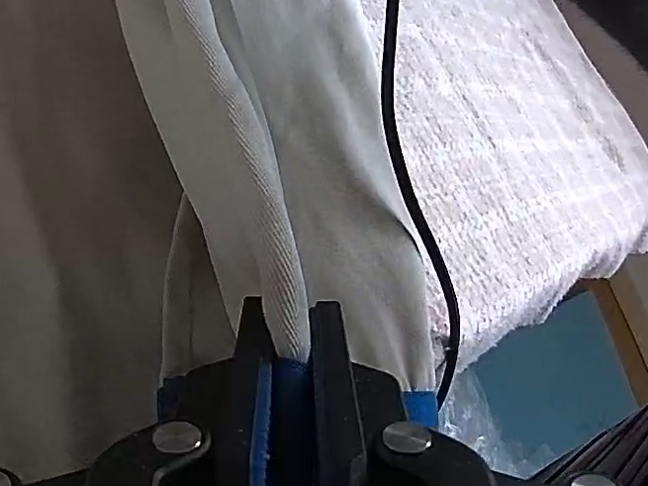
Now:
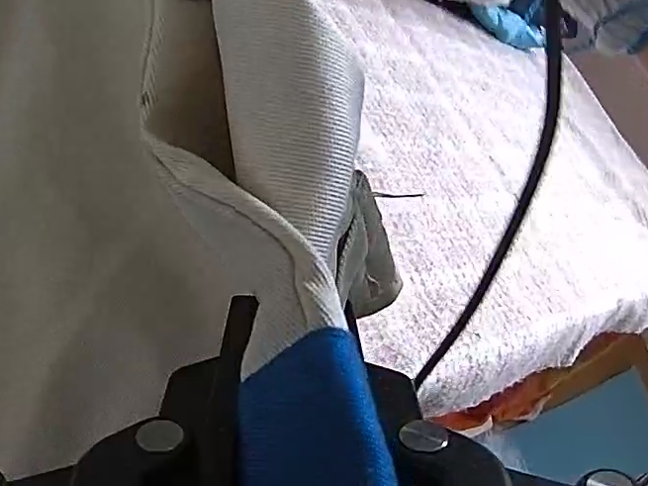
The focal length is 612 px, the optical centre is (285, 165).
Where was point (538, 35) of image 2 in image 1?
out of view
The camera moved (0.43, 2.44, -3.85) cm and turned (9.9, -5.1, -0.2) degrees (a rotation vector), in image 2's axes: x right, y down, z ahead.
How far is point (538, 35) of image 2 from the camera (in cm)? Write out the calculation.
Same point in image 1: out of view, so can't triangulate
Depth by eye ~ 58.1 cm
